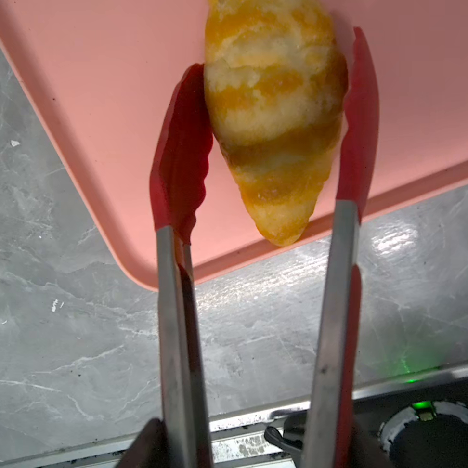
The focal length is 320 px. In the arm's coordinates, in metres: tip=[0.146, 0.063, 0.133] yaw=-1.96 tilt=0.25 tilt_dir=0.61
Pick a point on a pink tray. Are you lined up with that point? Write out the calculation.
Pink tray: at (92, 69)
Where the gripper would land: (287, 265)
Offset right in the picture: about -0.118 m
Offset up in the picture: about 0.109 m
Picture right, in the arm's axes = (cos(yaw), sin(yaw)) = (cos(-1.96), sin(-1.96)) = (-0.379, -0.925)
Picture up, in the arm's axes = (-sin(yaw), cos(yaw)) = (0.925, -0.379)
Move = offset right * picture right + offset up * picture up = -0.118 * (-0.379, -0.925) + 0.109 * (0.925, -0.379) = (0.146, 0.068) m
Goal = tip + move = (0.146, 0.063) + (0.146, 0.068) = (0.292, 0.131) m
Distance to move = sqrt(0.146^2 + 0.068^2) = 0.161 m
Lined up (within 0.02 m)? 0.161 >= 0.02, so no
